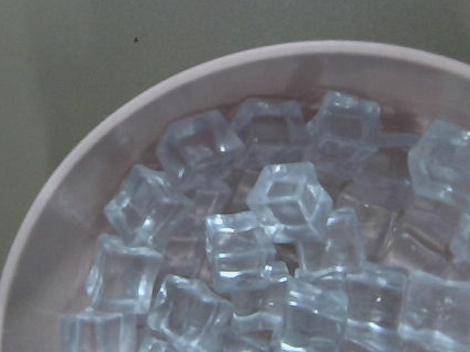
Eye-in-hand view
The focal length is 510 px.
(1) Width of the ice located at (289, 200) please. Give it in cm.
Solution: The real width of the ice located at (289, 200) is roughly 2.4 cm.
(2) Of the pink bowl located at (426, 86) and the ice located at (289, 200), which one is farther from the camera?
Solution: Depth comparison of the ice located at (289, 200) and the pink bowl located at (426, 86): the farther is the ice.
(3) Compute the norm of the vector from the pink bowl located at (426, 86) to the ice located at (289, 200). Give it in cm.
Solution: The pink bowl located at (426, 86) and the ice located at (289, 200) sit about 6.3 cm from each other.
